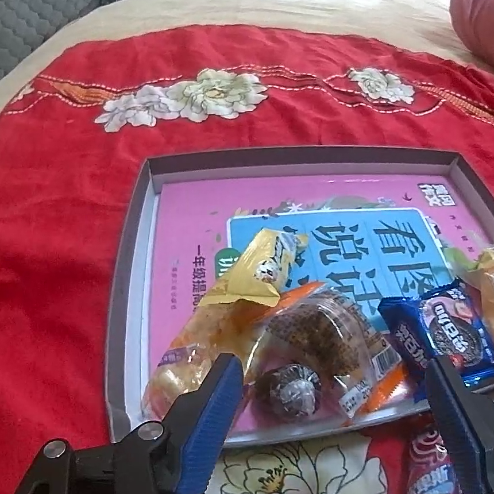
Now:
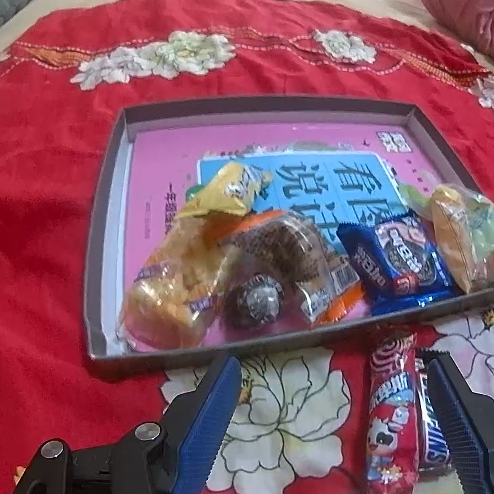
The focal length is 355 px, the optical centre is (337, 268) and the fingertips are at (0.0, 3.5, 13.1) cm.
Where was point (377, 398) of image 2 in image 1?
[415, 491]
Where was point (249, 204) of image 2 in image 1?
[282, 283]
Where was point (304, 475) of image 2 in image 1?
out of view
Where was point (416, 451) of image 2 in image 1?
out of view
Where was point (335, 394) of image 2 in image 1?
[371, 482]
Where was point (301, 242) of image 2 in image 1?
[340, 330]
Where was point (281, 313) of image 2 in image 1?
[317, 406]
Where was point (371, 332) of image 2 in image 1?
[412, 418]
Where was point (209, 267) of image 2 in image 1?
[239, 352]
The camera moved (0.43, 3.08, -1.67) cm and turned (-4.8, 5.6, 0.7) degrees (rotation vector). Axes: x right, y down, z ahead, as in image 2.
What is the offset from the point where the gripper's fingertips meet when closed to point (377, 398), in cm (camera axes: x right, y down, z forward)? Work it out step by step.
Match in image 1: (415, 491)
Lens distortion: too large to triangulate
Estimated depth ≈ 18.5 cm
Right of the camera ≈ 2.2 cm
Down from the camera ≈ 7.2 cm
Offset = (right, down, depth) - fingertips = (2.2, 7.2, 18.5) - (0.0, 3.5, 13.1) = (2.2, 3.7, 5.4) cm
Would closing now pinch that exact spot? no
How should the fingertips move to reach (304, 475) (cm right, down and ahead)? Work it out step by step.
Match in image 1: out of view, so can't triangulate
Estimated depth ≈ 16.8 cm
Right of the camera ≈ -1.8 cm
Down from the camera ≈ 11.2 cm
Offset = (right, down, depth) - fingertips = (-1.8, 11.2, 16.8) - (0.0, 3.5, 13.1) = (-1.8, 7.7, 3.7) cm
Would closing now pinch that exact spot? no
